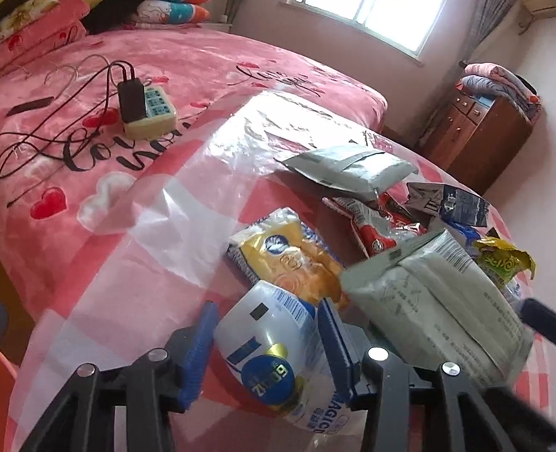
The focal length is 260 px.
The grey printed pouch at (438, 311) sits 0.11 m from the camera.
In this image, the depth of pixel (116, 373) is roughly 0.06 m.
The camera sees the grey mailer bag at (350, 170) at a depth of 0.20 m.
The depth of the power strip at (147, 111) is 0.37 m.
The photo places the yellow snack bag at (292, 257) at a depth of 0.15 m.
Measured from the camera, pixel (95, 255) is 0.11 m away.
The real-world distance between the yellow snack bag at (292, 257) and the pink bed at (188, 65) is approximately 0.79 m.
